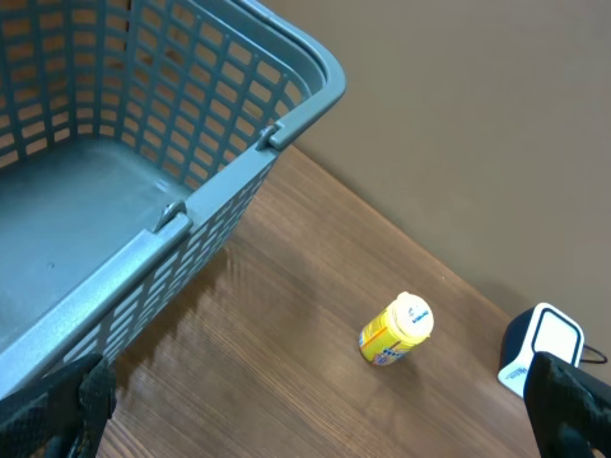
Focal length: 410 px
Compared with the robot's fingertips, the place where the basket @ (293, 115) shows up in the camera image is higher.
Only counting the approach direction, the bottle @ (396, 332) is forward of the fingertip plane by 0.30 m.
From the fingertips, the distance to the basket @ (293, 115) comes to 0.23 m.
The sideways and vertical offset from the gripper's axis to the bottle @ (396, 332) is 0.09 m to the right and 0.24 m down.
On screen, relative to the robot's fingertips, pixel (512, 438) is lower.
